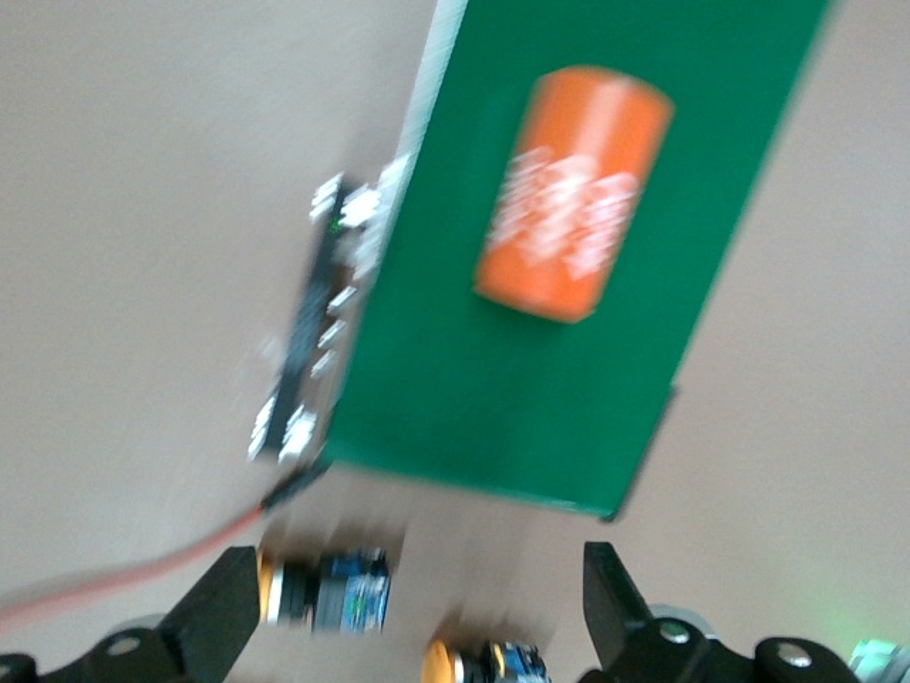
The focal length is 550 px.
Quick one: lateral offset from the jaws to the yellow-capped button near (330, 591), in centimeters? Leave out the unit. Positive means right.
-6.2

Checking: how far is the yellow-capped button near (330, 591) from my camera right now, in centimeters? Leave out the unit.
30.5

